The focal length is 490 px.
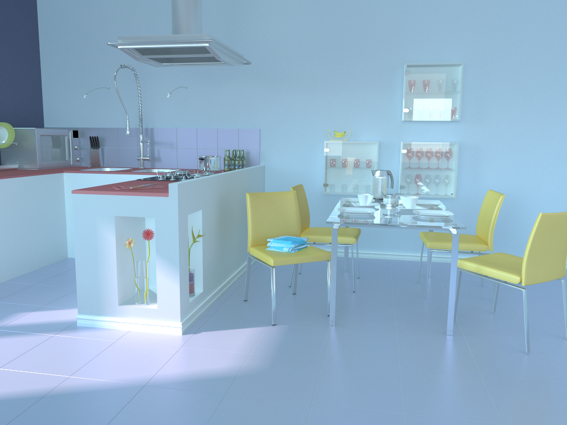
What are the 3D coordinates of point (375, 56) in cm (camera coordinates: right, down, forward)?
(76, -130, 410)

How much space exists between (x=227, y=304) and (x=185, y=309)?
463 mm

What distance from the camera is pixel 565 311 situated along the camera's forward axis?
2.59 metres

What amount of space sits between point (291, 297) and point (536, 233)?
5.00 ft

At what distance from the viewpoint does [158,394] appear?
1994 mm

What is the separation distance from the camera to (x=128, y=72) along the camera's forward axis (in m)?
4.53

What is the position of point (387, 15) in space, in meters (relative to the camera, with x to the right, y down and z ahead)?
(0.86, -1.62, 4.03)

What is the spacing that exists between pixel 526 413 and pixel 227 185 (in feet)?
7.13

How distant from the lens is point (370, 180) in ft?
13.4

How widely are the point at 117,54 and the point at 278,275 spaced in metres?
2.56

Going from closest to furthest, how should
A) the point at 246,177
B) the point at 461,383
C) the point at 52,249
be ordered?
1. the point at 461,383
2. the point at 246,177
3. the point at 52,249

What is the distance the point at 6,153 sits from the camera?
418 centimetres

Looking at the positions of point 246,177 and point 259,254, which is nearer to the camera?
point 259,254

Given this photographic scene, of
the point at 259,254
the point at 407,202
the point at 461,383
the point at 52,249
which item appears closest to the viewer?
the point at 461,383

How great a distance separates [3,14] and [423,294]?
4.12m

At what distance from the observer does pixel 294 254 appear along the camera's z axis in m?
2.80

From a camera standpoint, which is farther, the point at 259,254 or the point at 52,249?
the point at 52,249

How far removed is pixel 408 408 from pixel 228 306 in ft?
4.65

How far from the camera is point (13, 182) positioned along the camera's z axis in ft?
11.7

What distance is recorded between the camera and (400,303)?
124 inches

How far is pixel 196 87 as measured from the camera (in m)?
4.42

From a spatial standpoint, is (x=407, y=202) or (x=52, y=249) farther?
(x=52, y=249)

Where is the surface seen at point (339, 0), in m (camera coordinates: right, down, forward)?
(0.47, -1.76, 4.09)
